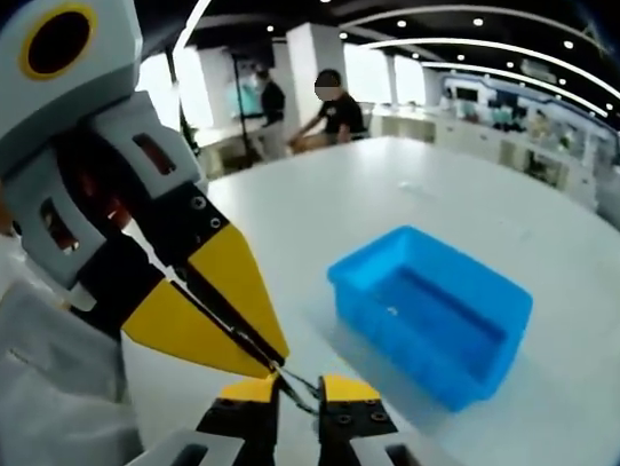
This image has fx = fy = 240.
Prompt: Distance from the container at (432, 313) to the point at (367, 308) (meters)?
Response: 0.09

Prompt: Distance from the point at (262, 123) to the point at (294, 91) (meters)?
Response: 2.00

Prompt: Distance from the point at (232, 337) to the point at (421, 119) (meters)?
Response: 3.22

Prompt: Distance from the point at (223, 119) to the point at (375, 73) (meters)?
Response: 3.07

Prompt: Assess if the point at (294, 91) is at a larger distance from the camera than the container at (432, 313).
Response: yes

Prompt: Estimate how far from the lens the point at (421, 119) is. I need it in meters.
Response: 2.57

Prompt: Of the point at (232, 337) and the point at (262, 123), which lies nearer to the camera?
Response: point at (232, 337)

